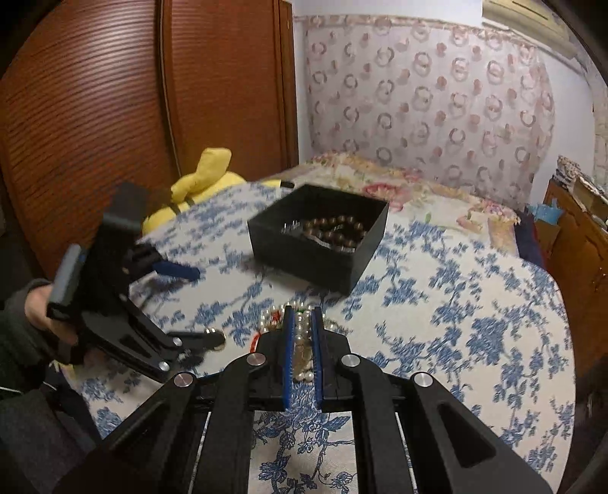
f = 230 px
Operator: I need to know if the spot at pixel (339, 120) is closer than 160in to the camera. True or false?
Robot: true
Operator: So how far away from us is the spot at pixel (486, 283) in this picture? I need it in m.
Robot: around 0.230m
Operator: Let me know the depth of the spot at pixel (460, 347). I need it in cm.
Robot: around 17.3cm
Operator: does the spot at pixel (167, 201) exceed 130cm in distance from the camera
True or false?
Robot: false
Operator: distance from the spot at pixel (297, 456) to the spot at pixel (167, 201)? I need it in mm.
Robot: around 690mm
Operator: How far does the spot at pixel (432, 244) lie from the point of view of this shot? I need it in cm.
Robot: around 29.8cm
